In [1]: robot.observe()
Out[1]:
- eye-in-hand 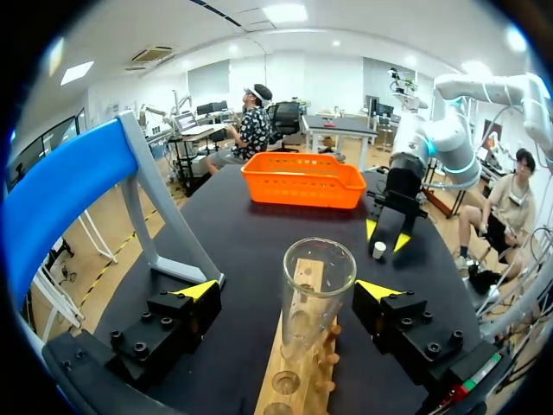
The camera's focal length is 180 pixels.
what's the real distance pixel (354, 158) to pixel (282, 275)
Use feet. 10.8
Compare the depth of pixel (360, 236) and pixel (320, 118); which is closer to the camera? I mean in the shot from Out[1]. pixel (360, 236)
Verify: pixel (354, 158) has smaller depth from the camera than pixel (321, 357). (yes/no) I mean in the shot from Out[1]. No
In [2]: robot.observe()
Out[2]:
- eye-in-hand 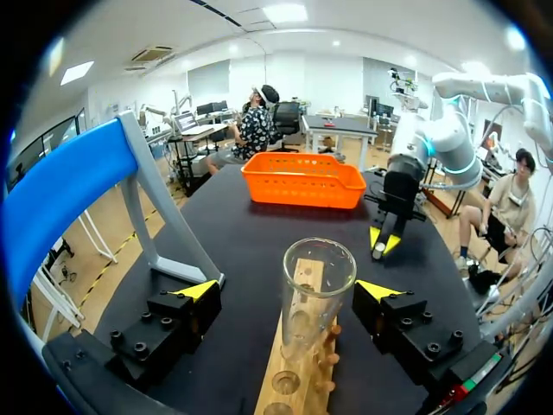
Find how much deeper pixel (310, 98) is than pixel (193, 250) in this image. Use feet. 13.0
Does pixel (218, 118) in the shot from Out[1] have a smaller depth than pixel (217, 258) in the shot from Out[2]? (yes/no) No
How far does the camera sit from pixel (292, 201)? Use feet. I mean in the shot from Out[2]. 1.4
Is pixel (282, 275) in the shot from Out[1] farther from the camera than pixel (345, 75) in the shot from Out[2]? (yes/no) No
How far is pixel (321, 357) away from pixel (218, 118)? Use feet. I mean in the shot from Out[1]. 18.3
